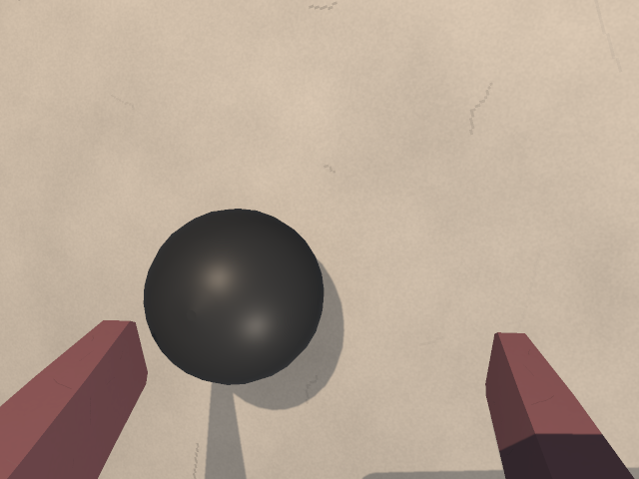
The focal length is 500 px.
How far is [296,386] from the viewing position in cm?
13.7

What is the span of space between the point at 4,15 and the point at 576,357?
0.18 meters

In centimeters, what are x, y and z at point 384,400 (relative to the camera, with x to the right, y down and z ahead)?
(1.7, 4.2, 13.1)

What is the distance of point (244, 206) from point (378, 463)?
0.08 metres

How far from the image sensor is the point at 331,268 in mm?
131

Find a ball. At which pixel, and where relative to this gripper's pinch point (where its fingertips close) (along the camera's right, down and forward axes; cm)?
[234, 296], offset (-1.5, -1.2, -0.2)

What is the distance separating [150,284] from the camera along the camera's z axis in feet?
0.35

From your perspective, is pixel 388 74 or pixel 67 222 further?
pixel 67 222

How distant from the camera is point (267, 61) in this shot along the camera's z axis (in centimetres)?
13.1

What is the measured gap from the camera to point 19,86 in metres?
0.15

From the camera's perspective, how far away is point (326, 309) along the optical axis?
133mm

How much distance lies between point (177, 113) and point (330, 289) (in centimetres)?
6.4

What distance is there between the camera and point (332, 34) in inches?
4.95

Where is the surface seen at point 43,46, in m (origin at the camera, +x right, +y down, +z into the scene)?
(-0.078, -0.055, 0.150)

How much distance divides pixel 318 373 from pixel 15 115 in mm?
116

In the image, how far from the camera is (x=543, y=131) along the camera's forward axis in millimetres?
114
